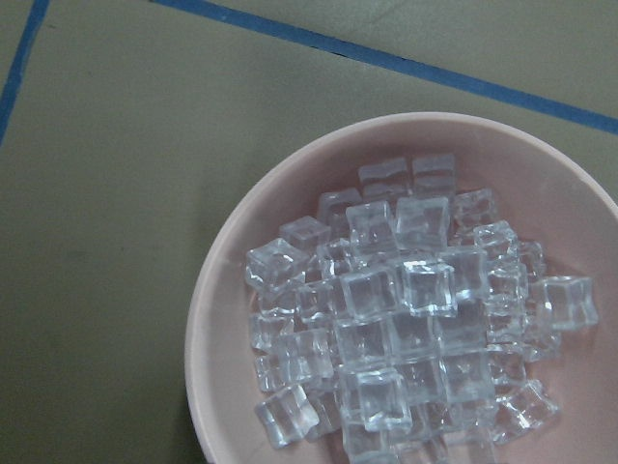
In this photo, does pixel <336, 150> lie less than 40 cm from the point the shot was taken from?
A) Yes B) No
A)
